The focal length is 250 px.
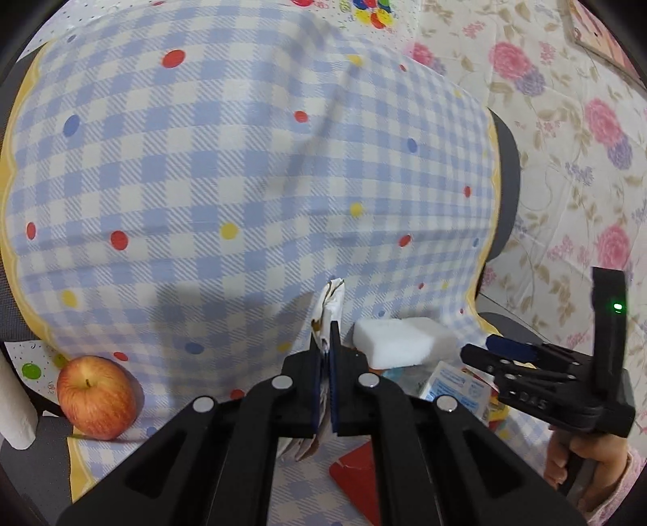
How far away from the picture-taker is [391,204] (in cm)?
21.5

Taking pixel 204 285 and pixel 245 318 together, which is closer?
pixel 204 285

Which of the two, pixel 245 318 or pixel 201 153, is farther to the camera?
pixel 245 318

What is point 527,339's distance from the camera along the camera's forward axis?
31.2 centimetres

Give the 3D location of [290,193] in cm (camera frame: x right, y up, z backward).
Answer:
(-2.1, 5.3, -15.9)

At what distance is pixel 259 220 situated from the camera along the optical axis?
5.83 inches

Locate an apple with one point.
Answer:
(97, 399)

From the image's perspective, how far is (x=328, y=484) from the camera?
14.0cm

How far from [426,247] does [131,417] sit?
34.8 centimetres

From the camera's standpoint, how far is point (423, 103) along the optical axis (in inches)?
7.97

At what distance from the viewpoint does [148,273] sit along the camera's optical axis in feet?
0.41

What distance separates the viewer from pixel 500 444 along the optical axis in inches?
1.72

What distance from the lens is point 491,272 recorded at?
0.49 meters

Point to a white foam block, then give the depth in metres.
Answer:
(398, 340), 0.229 metres

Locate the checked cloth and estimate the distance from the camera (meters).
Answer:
[243,162], 0.127 meters

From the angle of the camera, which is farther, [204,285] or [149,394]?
[149,394]

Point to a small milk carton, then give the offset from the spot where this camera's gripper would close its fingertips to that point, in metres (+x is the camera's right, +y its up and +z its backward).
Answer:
[453, 387], offset (0.120, -0.070, -0.057)

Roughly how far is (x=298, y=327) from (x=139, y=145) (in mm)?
195

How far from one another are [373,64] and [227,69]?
139 millimetres

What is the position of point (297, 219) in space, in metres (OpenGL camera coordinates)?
(-0.018, 0.037, -0.172)

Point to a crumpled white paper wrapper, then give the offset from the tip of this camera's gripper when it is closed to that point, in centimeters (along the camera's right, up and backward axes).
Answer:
(333, 302), offset (0.6, 1.9, -0.1)
